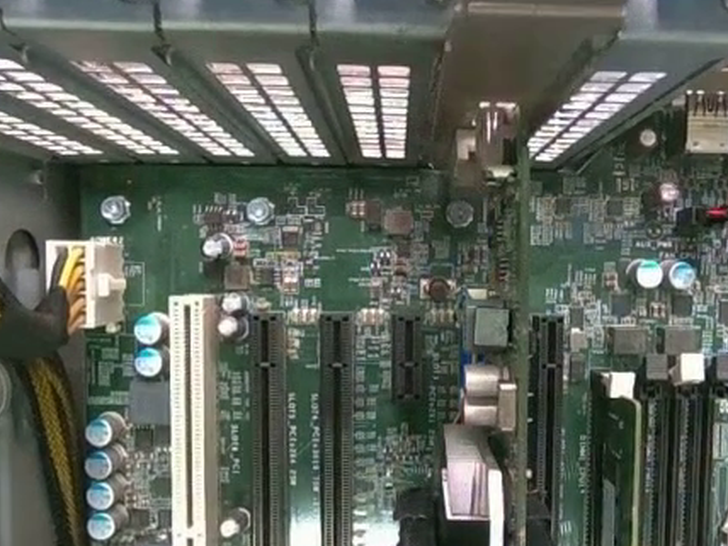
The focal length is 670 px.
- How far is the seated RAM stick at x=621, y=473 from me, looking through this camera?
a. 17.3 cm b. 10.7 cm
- a
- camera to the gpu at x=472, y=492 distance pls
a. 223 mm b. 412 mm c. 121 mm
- c
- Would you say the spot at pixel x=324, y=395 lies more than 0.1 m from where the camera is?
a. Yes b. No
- a
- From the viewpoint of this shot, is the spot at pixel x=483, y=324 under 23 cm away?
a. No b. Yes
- b
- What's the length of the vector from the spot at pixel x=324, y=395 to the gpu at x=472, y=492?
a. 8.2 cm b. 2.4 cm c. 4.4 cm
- a
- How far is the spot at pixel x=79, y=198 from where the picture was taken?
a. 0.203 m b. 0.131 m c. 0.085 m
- a
